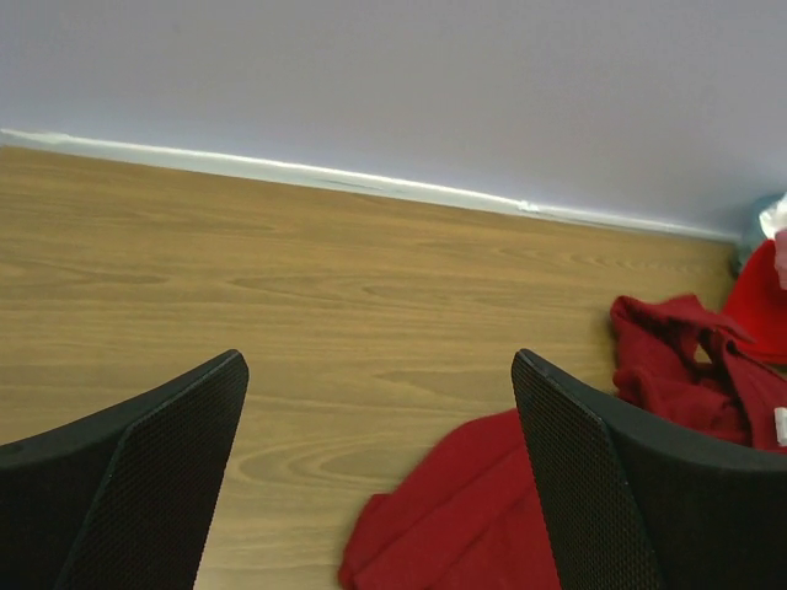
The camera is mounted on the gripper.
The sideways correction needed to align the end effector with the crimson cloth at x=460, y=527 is 5.0 centimetres to the right.
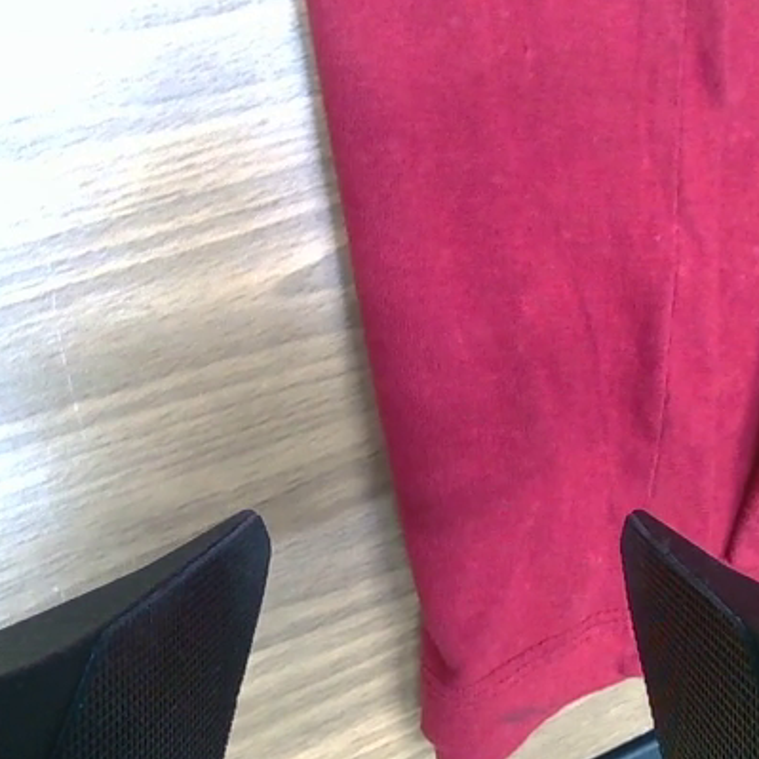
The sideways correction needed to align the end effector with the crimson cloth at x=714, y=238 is 7.2 centimetres to the right.
